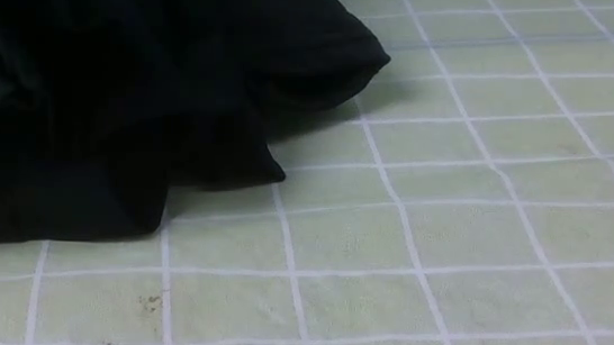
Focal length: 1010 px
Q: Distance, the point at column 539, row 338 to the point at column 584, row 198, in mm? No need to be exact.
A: 98 millimetres
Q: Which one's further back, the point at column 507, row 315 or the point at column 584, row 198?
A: the point at column 584, row 198
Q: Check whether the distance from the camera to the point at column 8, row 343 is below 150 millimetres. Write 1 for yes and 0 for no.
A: 0
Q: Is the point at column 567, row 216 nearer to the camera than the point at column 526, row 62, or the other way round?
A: the point at column 567, row 216
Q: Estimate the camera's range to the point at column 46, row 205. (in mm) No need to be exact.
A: 378 millimetres
